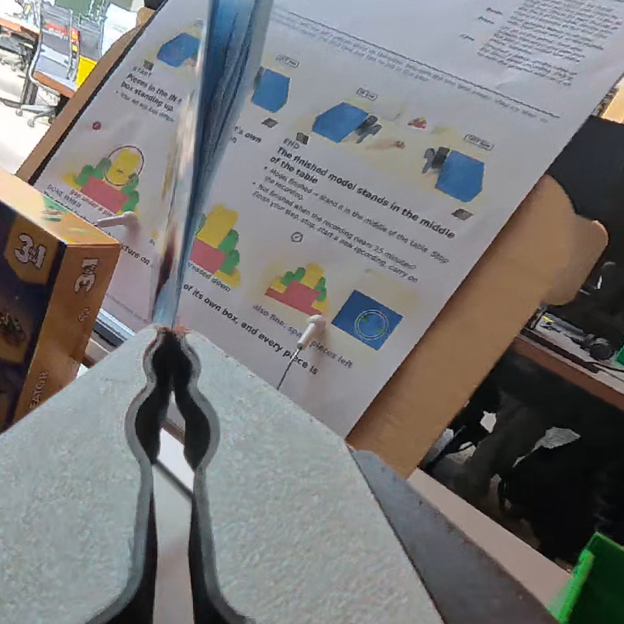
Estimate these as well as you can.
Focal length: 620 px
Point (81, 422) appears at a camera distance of 9.4 cm.
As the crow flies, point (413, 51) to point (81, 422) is 39.0 cm.
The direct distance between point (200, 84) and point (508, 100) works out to 31.0 cm.
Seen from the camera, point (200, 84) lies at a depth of 13.3 cm.
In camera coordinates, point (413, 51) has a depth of 43.2 cm.
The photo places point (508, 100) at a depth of 40.8 cm.
